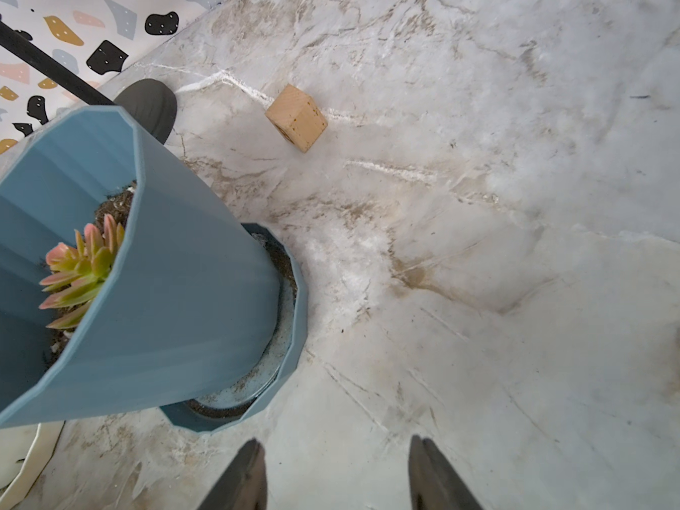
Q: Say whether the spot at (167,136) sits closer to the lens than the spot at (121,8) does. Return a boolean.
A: True
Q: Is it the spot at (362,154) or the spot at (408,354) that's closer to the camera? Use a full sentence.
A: Measured from the camera, the closer of the spot at (362,154) and the spot at (408,354) is the spot at (408,354).
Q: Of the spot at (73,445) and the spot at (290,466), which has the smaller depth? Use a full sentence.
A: For the spot at (73,445) versus the spot at (290,466), closer to the camera is the spot at (290,466).
